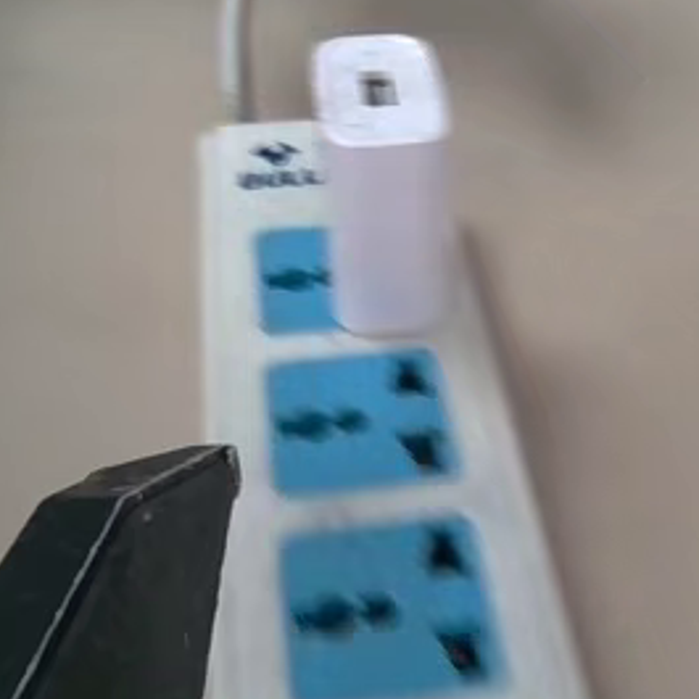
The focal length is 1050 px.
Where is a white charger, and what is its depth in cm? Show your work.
Pixel: (378, 88)
Edge pixels: (375, 34), (399, 334)
Size in the image = sqrt((399 - 375)^2 + (334 - 34)^2) = 301 px
Actual size: about 5.8 cm
Distance = focal length * actual size / size in the image = 1050 * 5.8 / 301 = 20.2 cm
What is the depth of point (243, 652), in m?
0.16
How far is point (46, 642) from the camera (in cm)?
6.2
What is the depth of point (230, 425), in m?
0.19
